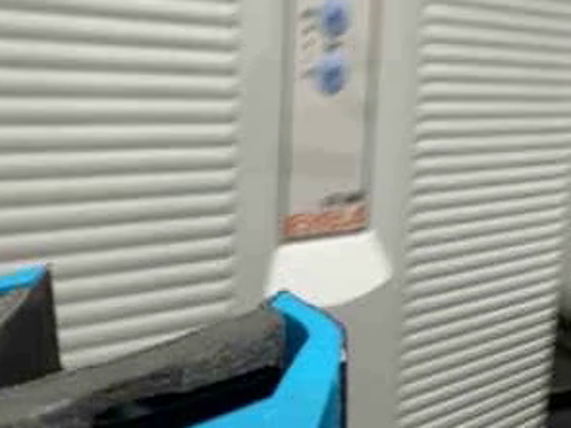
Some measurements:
What is the distance between the camera and pixel (396,147)? Give it in inches. Leave out the unit.

12.4

What is the distance between the camera and pixel (392,259)? Give it in inches. Leave out the unit.

12.7

What is the distance between the camera and pixel (81,299)? Give it in inches. Leave out the unit.

10.0

